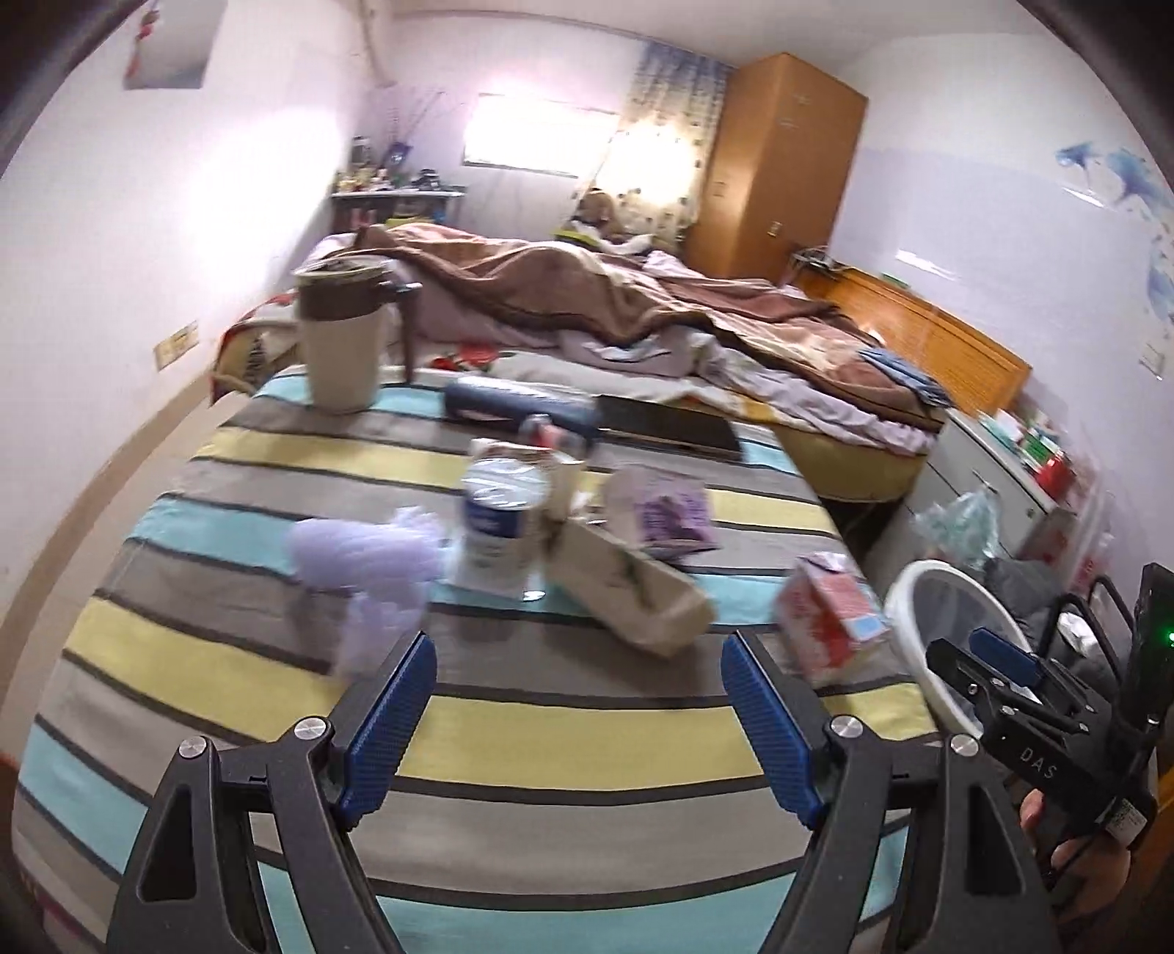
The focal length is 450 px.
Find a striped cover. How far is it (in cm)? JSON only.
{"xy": [580, 796], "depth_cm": 17.4}
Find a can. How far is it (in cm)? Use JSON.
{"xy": [507, 492], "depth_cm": 23.6}
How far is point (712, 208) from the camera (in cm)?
208.8
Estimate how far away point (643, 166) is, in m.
2.147
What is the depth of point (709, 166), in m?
2.078
